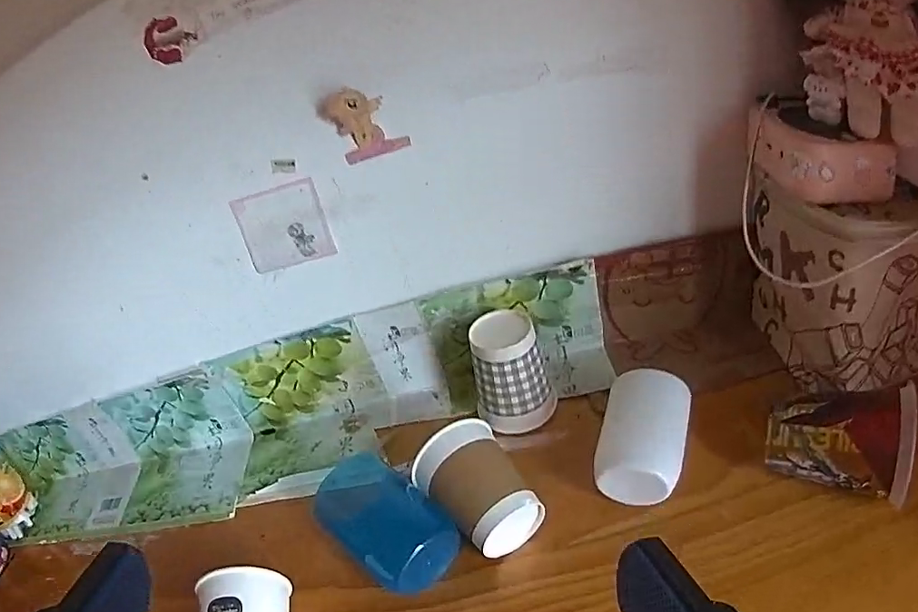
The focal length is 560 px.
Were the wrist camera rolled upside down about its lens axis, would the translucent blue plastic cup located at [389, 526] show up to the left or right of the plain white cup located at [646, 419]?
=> Right
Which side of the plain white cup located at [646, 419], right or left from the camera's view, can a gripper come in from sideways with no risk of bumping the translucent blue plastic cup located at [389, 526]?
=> Right
